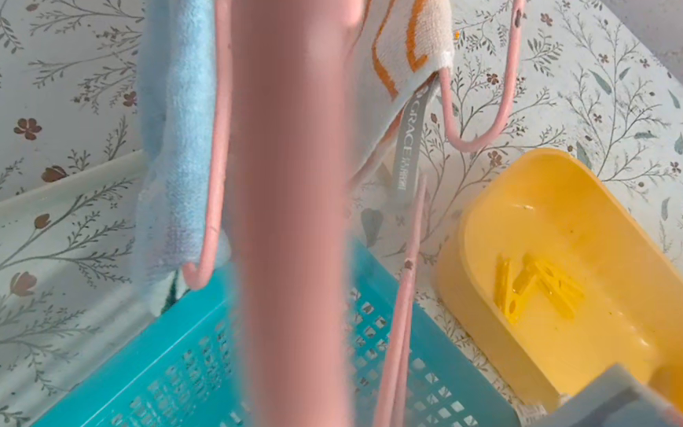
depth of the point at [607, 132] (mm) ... 554
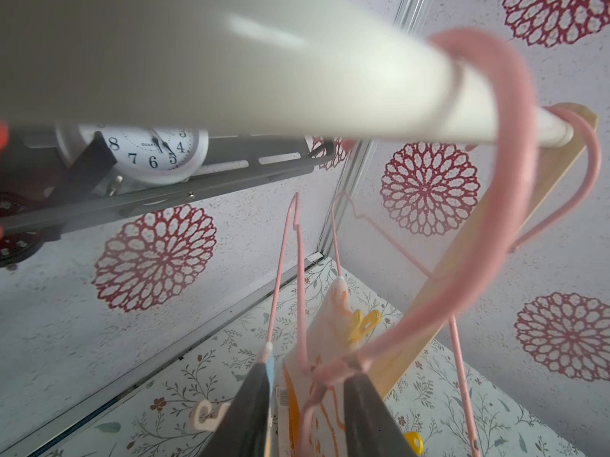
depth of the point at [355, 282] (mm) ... 707
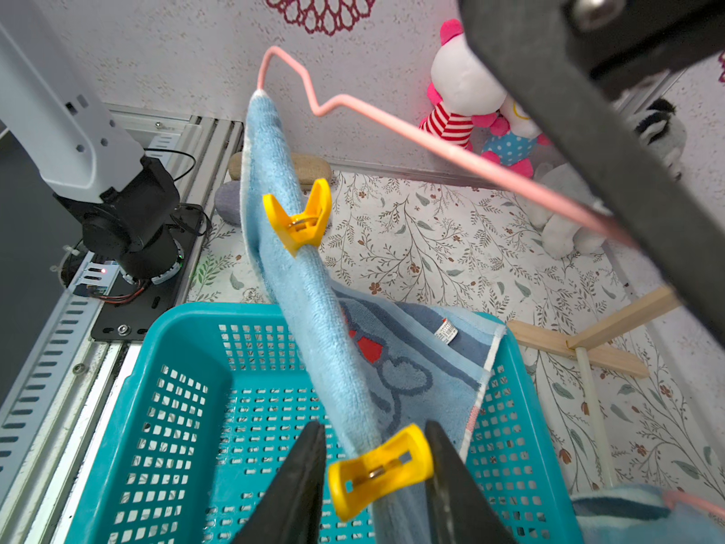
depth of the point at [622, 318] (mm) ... 357
